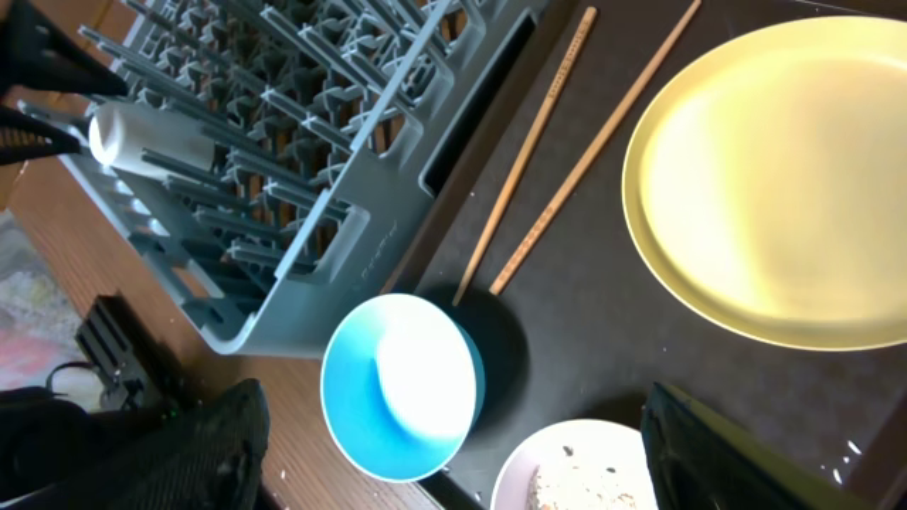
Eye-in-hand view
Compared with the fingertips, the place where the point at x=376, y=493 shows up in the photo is lower.
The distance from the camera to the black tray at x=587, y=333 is 299 mm.
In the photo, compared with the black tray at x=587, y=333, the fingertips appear lower.
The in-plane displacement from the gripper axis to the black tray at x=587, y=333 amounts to 89 mm to the right and 101 mm down.
